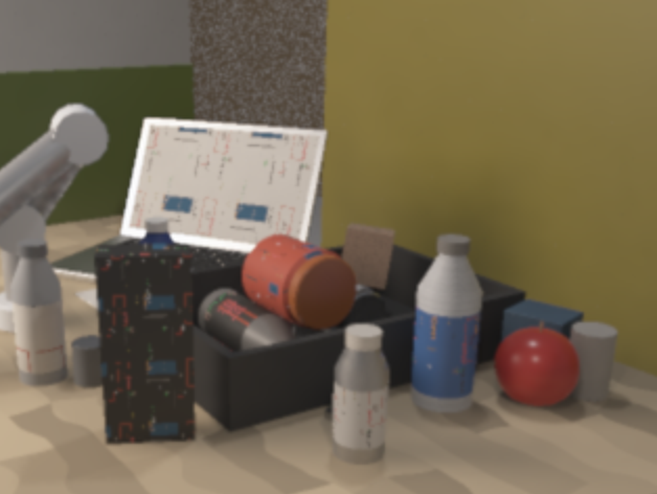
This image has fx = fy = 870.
- distance from the surface at (605, 394) to the bottle @ (38, 317): 584 mm.
- closest between the cylinder @ (593, 358) and the box @ (145, 342): The box.
- the bottle @ (38, 317) observed depth: 865 mm.
- the laptop @ (216, 189) camera distance: 1397 mm.
- Euclidean distance the laptop @ (216, 189) to the box @ (145, 342): 671 mm.
- the surface at (605, 394) camera distance: 903 mm.
